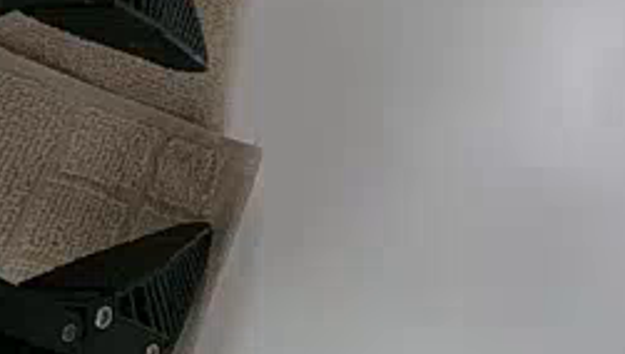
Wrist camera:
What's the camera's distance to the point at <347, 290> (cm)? 23.3 centimeters
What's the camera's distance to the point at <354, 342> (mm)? 231 millimeters
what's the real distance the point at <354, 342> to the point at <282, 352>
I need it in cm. 3.0 centimeters
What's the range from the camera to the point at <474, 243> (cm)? 25.0 centimeters
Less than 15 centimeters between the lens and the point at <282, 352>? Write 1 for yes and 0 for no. 0
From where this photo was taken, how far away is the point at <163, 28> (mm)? 166 millimeters
